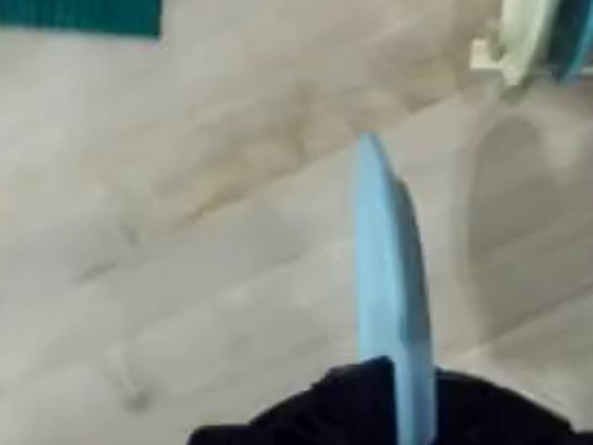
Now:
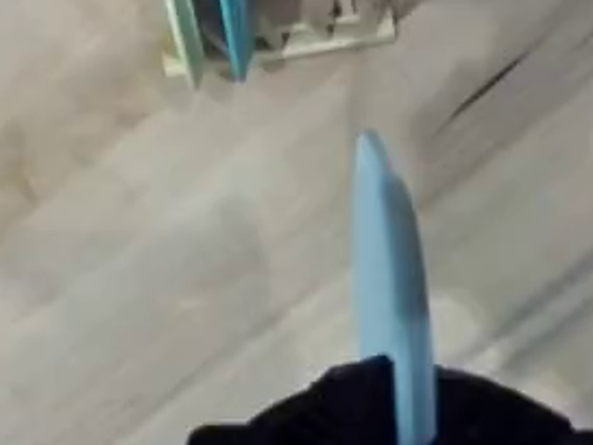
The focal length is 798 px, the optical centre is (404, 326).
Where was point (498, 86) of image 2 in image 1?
out of view
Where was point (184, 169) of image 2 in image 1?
[456, 162]
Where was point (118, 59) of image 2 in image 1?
[422, 44]
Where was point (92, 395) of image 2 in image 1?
[307, 360]
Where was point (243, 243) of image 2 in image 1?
[494, 246]
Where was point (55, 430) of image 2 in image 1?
[262, 386]
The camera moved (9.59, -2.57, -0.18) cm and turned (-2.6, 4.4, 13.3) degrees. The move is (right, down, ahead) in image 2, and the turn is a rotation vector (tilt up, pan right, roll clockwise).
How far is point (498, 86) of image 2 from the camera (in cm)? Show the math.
Match in image 1: out of view, so can't triangulate
Estimated depth ≈ 44.6 cm
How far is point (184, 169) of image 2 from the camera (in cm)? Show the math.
Match in image 1: (456, 162)
Lens distortion: small
Without the rotation = (456, 162) rotated by (2.6, -4.4, -13.3) degrees = (352, 124)
Parallax in x = 352 - 184 = 168 px
Pixels from centre = 352 - 404 = -52 px
Depth = (focal length · move right - pixels from centre · move ahead) / parallax = (798 · 9.59 - (-52) · (-0.18)) / 168 = (7652.82 - 9.36) / 168 = 7643.46 / 168 = 45.5 cm
